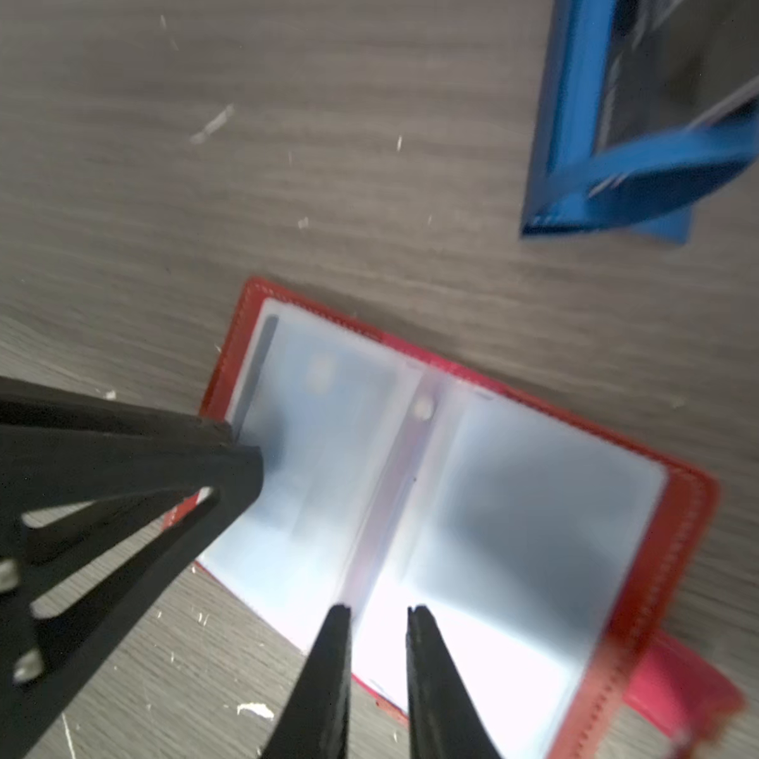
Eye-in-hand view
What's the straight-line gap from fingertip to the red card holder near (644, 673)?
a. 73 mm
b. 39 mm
a

